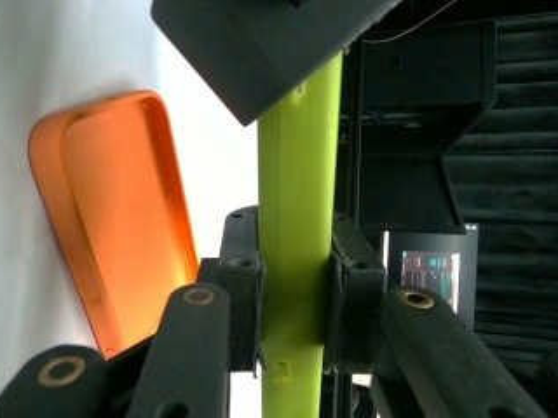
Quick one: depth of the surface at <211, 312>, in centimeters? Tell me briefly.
Estimated at 6.2 centimeters.
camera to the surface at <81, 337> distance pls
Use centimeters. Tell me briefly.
13.5 centimeters.
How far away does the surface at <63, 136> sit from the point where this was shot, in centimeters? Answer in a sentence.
The camera is 11.1 centimeters from the surface at <63, 136>.
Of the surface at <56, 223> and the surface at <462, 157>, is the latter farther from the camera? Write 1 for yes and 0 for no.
1
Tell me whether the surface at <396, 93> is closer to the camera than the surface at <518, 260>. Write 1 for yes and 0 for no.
1
